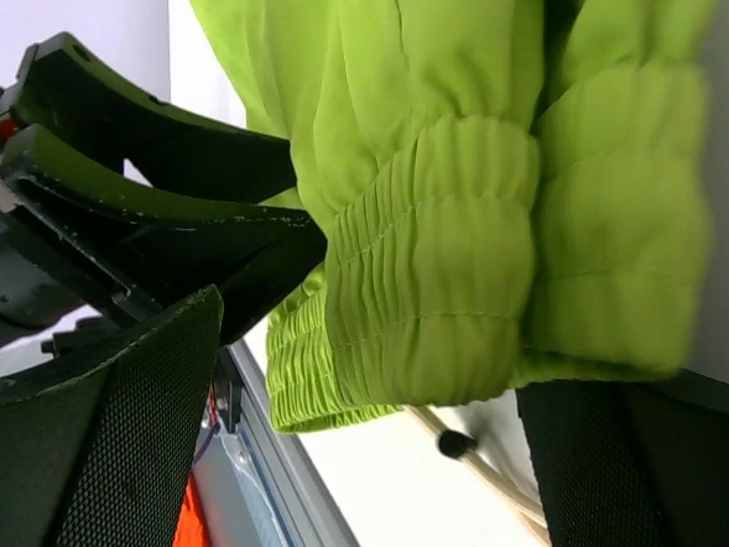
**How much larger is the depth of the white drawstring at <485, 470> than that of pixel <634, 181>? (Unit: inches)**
That's about 3.2 in.

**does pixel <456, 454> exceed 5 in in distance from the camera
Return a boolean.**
true

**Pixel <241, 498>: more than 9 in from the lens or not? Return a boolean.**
true

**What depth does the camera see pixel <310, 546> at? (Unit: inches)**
I'd estimate 12.2 in.

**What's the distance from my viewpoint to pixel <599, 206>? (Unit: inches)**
3.2 in.

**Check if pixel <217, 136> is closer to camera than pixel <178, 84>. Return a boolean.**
true

